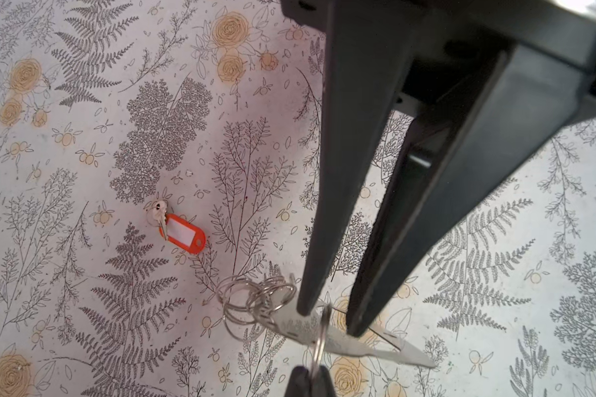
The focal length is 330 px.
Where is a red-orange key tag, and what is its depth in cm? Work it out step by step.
Location: (179, 232)
Edge pixels: (165, 223), (204, 246)
Apparent span = sqrt((204 - 165)^2 + (246 - 223)^2) = 45 px
True span ≈ 4.3 cm
Distance = focal length * true span / apparent span = 330 * 4.3 / 45 = 31.5 cm
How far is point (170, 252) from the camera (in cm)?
30.2
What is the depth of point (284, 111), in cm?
31.5
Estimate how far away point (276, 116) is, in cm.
31.5
